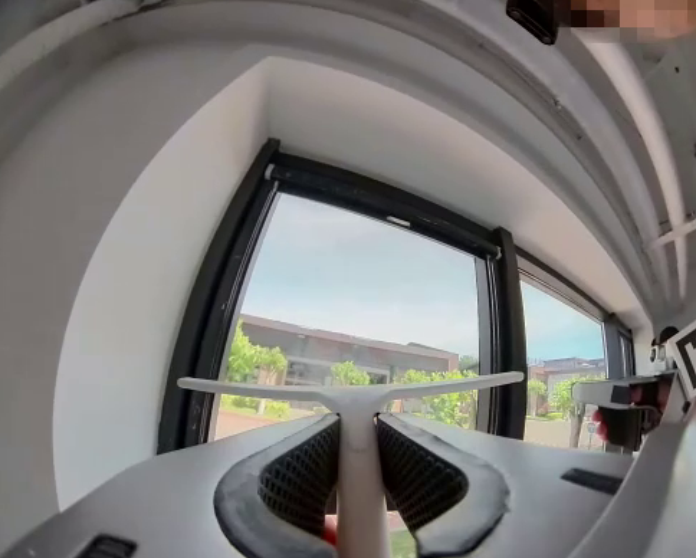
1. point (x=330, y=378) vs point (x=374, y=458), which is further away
Point (x=330, y=378)
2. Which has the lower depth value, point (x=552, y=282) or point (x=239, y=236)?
Point (x=239, y=236)
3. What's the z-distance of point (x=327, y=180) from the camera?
Roughly 61.5 cm
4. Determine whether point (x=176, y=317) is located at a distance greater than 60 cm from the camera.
No
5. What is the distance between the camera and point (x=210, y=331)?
Roughly 40.6 cm
